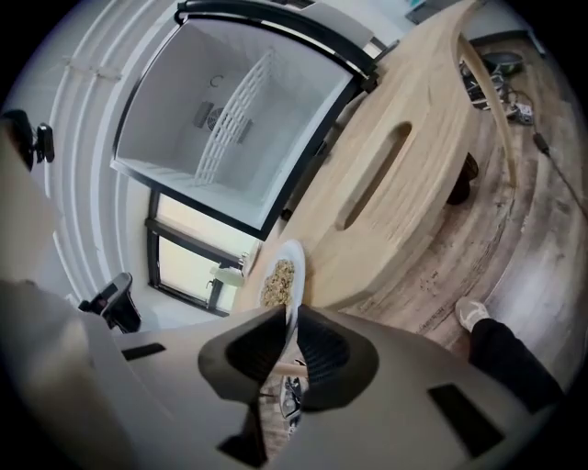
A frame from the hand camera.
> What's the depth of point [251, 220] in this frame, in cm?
~27.7 cm
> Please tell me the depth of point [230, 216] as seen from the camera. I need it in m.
~0.262 m
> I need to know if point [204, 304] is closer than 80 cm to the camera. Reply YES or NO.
NO
